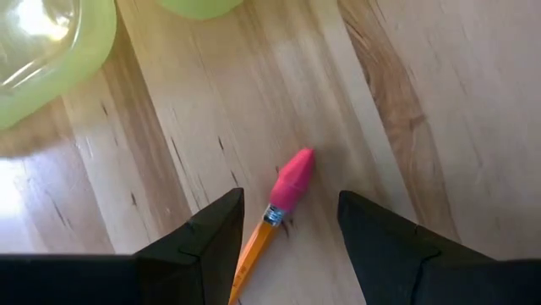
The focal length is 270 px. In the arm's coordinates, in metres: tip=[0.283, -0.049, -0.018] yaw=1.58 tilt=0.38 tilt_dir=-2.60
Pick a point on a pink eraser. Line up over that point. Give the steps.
Pink eraser: pixel (292, 180)
Going straight down, the gripper lands at: (297, 202)
Gap right in the picture ≈ -0.001 m
Gap up in the picture ≈ 0.010 m
Picture right, in the arm's axes = (cos(yaw), sin(yaw)) = (cos(1.58), sin(1.58)) = (-0.009, 1.000)
Picture up, in the arm's axes = (-sin(yaw), cos(yaw)) = (-1.000, -0.009)
Move = gap right * picture right + gap up * picture up = -0.001 * (-0.009, 1.000) + 0.010 * (-1.000, -0.009) = (-0.010, -0.001) m
Goal = tip + move = (0.283, -0.049) + (-0.010, -0.001) = (0.273, -0.050) m
Length of the move = sqrt((-0.010)^2 + (-0.001)^2) = 0.010 m
Lined up already (within 0.02 m)? 0.010 < 0.02, so yes
